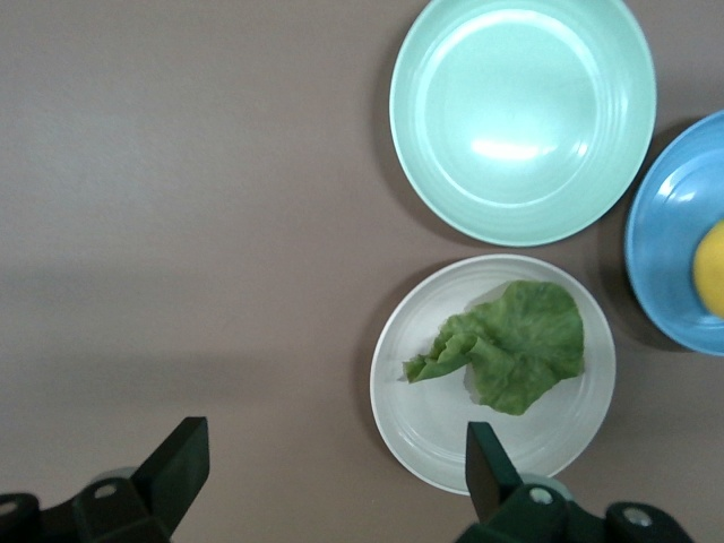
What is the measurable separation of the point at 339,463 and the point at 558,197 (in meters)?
0.280

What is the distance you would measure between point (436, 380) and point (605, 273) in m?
0.168

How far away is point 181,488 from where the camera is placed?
5.12 inches

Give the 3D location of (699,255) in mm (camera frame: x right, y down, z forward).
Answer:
(273, -17, 355)

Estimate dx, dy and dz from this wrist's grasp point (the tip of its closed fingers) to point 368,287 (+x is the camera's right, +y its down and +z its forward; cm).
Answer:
(1.2, -5.3, 18.6)

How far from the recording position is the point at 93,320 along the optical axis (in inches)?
13.28

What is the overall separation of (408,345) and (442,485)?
11.9cm

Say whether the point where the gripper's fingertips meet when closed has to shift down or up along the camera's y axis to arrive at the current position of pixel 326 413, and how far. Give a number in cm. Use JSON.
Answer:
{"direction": "down", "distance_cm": 5.1}

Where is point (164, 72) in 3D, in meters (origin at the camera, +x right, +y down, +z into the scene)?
(-0.146, -0.148, 0.316)

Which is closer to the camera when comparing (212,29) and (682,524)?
(212,29)

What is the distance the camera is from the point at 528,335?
0.349 m

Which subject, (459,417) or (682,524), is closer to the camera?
(459,417)

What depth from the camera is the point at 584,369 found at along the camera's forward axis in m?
0.361

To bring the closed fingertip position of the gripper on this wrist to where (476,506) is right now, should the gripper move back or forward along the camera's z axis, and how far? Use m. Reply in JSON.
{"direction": "back", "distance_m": 0.030}

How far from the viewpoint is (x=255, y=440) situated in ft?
1.184

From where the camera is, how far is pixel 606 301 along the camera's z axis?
36.7 centimetres

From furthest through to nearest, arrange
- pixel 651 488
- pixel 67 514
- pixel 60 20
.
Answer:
pixel 651 488 → pixel 60 20 → pixel 67 514

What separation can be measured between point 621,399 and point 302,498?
0.950 feet

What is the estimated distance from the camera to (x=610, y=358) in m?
0.344

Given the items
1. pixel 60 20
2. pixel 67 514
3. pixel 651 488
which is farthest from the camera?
pixel 651 488

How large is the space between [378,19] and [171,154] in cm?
18.4

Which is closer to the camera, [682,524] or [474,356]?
[474,356]

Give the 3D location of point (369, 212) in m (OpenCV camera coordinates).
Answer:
(0.003, -0.050, 0.342)

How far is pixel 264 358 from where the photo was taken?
352 mm

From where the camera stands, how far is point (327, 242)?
1.126 ft

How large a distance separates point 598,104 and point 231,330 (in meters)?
0.336

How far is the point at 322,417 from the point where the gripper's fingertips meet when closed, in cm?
20.7
